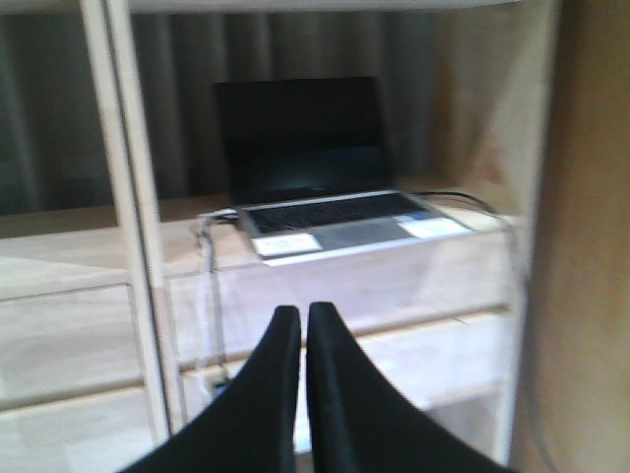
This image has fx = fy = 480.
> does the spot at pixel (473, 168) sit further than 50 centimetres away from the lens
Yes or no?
yes
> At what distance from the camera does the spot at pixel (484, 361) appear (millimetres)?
I'd say 857 millimetres.
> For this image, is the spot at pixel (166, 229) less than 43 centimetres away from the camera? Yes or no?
no
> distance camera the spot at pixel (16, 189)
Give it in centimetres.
It's 88.9 centimetres away.
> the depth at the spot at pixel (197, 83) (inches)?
It's 36.1 inches away.
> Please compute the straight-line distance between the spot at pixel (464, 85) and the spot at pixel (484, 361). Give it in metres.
I'd say 0.496 metres.
